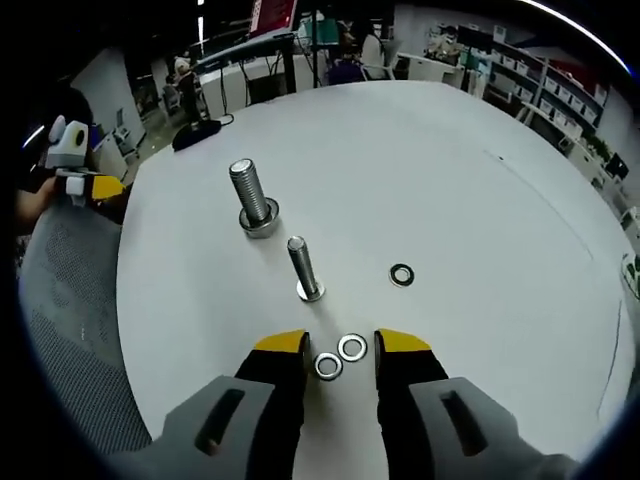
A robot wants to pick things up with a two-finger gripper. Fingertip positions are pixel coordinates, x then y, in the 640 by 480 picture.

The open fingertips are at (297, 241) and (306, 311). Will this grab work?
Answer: Yes

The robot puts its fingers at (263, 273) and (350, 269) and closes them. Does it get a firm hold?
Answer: Yes

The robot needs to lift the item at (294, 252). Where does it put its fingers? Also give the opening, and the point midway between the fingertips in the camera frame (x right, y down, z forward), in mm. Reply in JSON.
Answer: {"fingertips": [[279, 278], [330, 263]], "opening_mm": 31, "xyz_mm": [-16, 19, 122]}

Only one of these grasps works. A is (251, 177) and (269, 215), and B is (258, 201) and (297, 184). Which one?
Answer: A

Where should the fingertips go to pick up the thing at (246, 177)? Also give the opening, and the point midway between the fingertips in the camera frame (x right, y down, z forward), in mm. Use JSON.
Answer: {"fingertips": [[233, 206], [271, 189]], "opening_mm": 33, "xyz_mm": [-61, -32, 152]}

